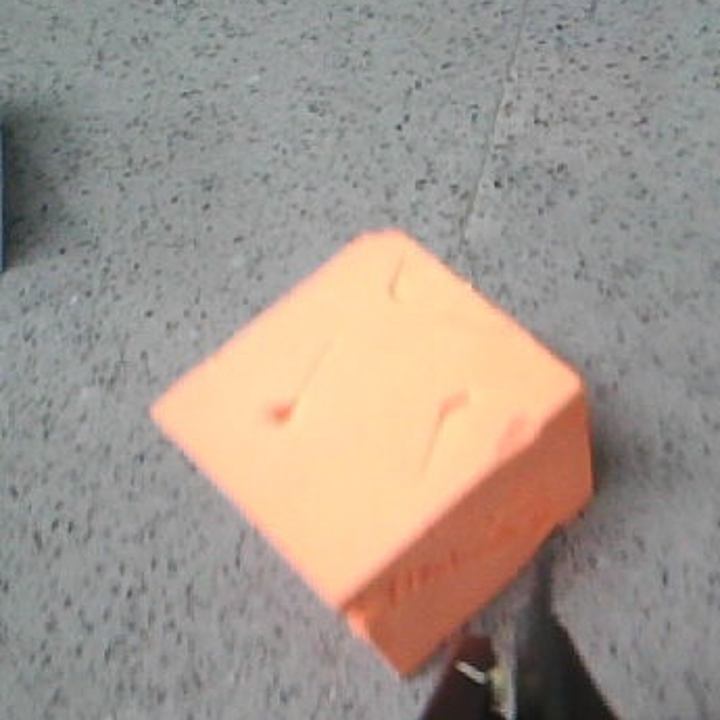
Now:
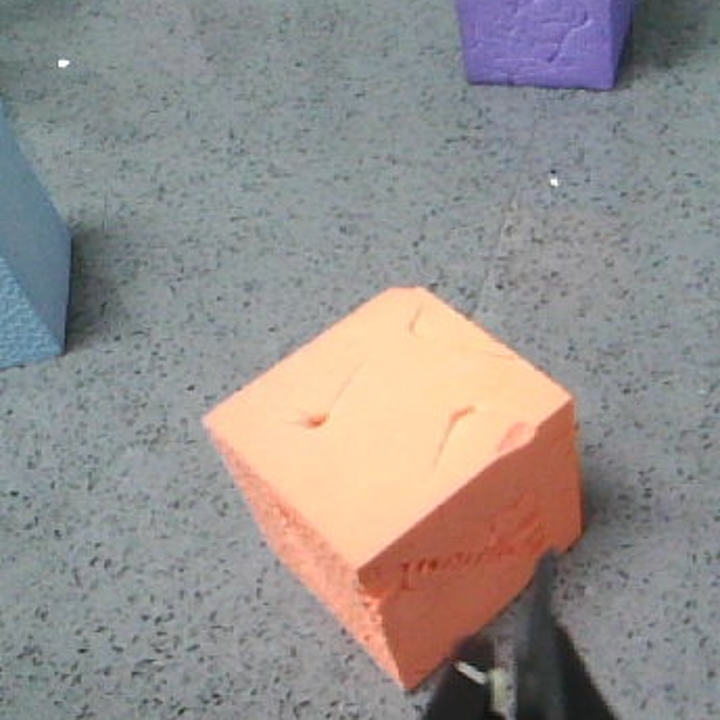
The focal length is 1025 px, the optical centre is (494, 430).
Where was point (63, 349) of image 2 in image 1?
[3, 266]
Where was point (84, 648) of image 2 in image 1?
[52, 624]
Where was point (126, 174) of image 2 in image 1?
[57, 34]
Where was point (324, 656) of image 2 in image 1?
[312, 636]
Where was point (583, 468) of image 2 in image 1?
[594, 417]
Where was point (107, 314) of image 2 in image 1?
[49, 219]
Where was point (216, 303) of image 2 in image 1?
[171, 206]
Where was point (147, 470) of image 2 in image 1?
[106, 416]
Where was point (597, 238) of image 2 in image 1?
[612, 119]
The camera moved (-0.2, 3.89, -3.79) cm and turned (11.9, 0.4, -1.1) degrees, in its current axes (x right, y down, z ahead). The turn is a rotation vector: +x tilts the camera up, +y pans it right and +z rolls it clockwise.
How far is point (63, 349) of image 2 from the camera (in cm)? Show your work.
Same point in image 1: (3, 266)
Lens distortion: small
Without the rotation = (3, 266) rotated by (-11.9, -0.4, 1.1) degrees = (1, 471)
Disparity in y = 471 - 349 = 122 px
Pixels from centre = 471 - 430 = 41 px
Depth = (focal length * move down - pixels from centre * move ahead) / disparity = (1025 * 3.89 - 41 * (-3.79)) / 122 = (3987.25 - (-155.39)) / 122 = 4142.64 / 122 = 34.0 cm
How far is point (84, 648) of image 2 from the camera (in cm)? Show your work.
Same point in image 1: (52, 624)
Lens distortion: small
Without the rotation = (52, 624) rotated by (-11.9, -0.4, 1.1) degrees = (9, 849)
Disparity in y = 849 - 648 = 201 px
Pixels from centre = 849 - 430 = 419 px
Depth = (focal length * move down - pixels from centre * move ahead) / disparity = (1025 * 3.89 - 419 * (-3.79)) / 201 = (3987.25 - (-1588.01)) / 201 = 5575.26 / 201 = 27.7 cm
